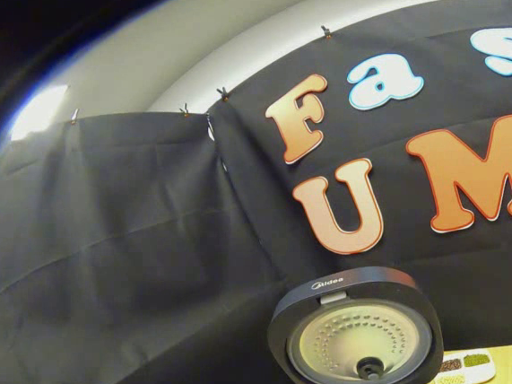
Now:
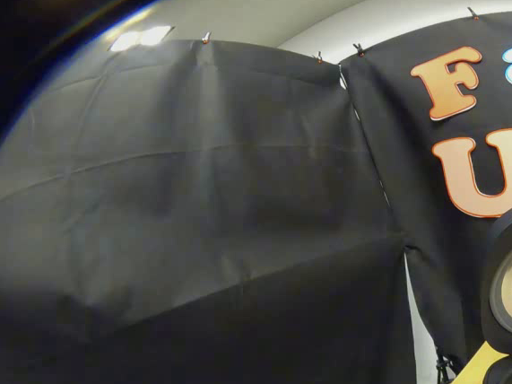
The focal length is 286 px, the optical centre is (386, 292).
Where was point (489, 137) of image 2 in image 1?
[337, 173]
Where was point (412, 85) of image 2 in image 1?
[267, 128]
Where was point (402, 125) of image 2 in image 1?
[267, 170]
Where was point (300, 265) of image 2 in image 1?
[188, 336]
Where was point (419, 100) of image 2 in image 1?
[274, 144]
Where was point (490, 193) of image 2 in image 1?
[349, 229]
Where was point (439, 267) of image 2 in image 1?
hidden
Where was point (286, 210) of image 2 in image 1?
[164, 289]
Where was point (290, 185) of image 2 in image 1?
[164, 263]
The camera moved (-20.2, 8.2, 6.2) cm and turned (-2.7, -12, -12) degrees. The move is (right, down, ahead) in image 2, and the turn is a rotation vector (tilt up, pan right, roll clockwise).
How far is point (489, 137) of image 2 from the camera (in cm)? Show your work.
Match in image 1: (337, 173)
Lens distortion: too large to triangulate
Depth ~ 71.0 cm
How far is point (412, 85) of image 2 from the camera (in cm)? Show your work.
Match in image 1: (267, 128)
Lens distortion: too large to triangulate
Depth ~ 78.8 cm
